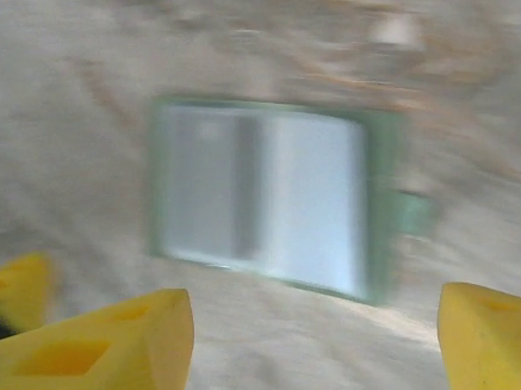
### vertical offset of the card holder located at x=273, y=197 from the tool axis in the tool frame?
7.7 centimetres down.

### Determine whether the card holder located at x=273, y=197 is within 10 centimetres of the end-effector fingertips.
No.

